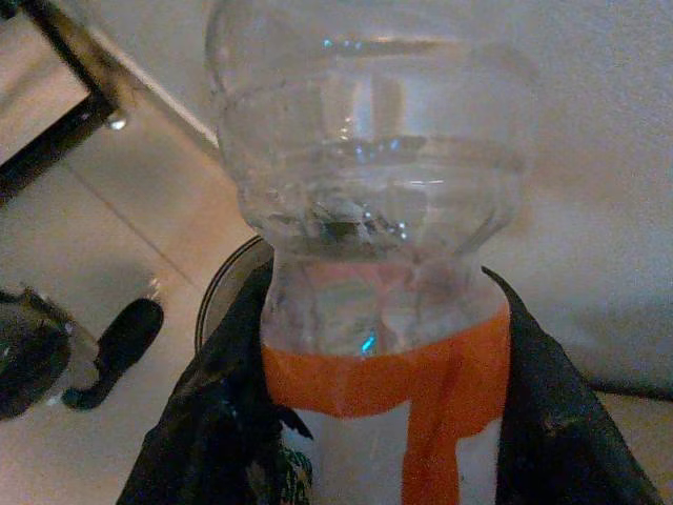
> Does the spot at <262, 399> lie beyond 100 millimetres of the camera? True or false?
False
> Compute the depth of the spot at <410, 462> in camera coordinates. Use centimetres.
Approximately 5.8 centimetres
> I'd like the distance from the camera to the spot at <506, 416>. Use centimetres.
Approximately 6.2 centimetres
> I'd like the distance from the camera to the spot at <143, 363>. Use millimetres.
Approximately 644 millimetres
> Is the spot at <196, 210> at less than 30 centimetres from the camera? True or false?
False
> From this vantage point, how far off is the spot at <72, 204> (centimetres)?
Approximately 70.2 centimetres
